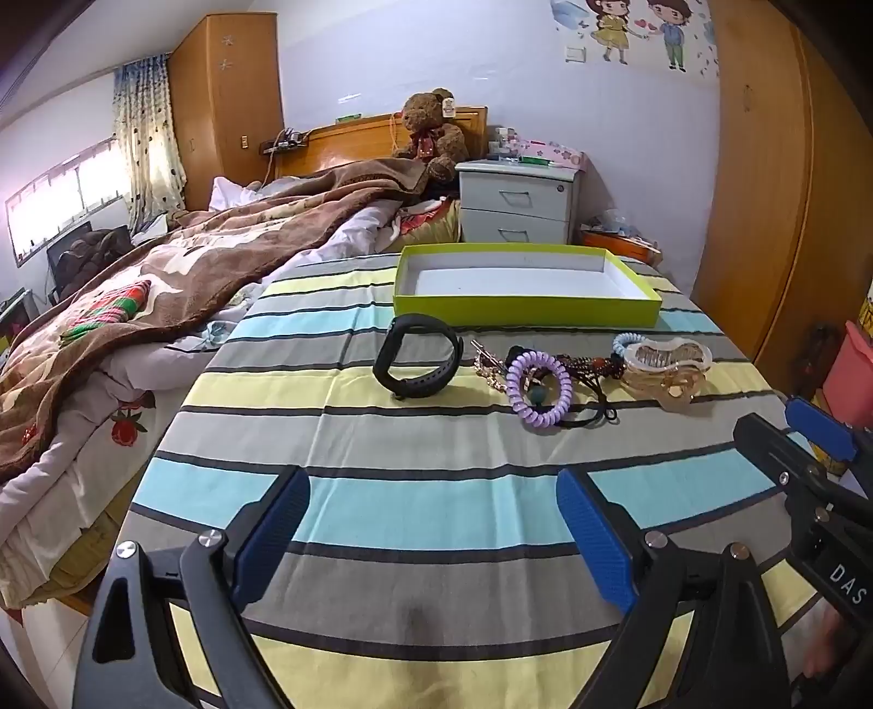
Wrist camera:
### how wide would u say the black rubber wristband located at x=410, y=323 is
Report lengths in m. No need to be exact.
0.05 m

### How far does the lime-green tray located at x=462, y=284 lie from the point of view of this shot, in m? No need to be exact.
0.38 m

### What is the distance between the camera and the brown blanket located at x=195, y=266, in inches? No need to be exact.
27 in

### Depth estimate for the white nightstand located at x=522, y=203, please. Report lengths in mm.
989 mm

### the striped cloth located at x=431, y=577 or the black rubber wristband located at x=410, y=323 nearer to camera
the striped cloth

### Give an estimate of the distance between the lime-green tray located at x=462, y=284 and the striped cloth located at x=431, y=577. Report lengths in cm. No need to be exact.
31 cm

